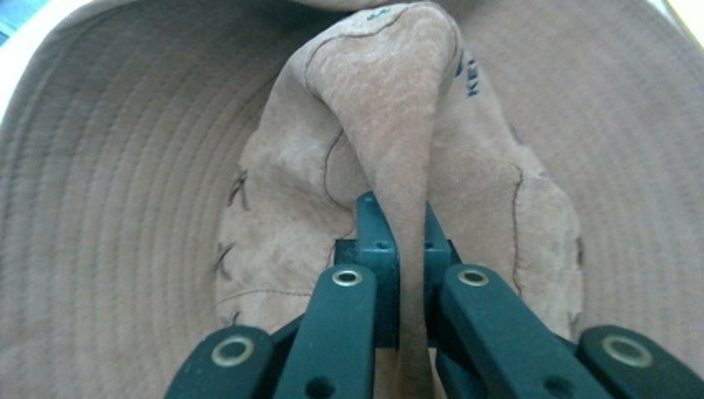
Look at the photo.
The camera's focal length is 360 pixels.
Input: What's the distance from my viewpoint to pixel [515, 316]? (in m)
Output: Roughly 0.062 m
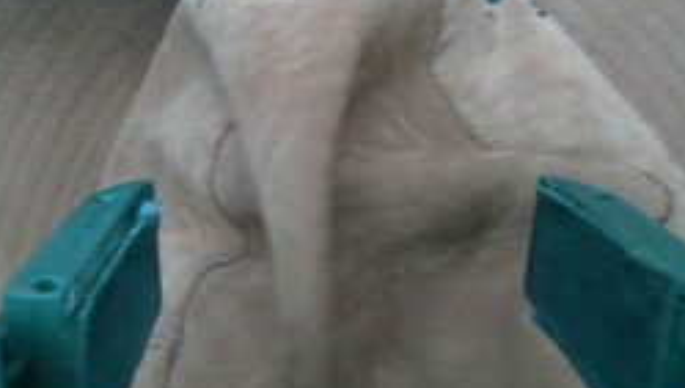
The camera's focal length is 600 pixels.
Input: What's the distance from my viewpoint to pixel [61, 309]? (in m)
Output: Roughly 0.068 m
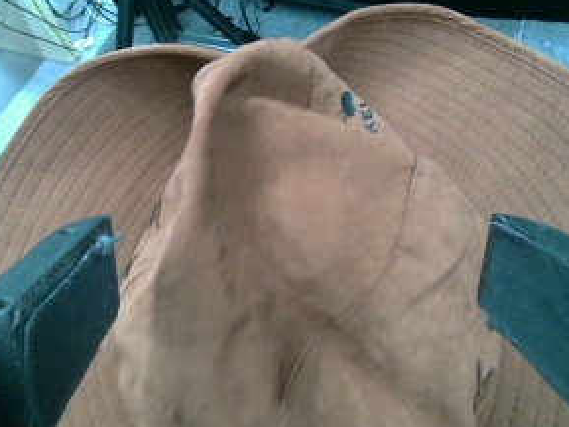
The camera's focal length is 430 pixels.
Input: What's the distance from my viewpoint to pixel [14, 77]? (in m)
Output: Roughly 1.484 m
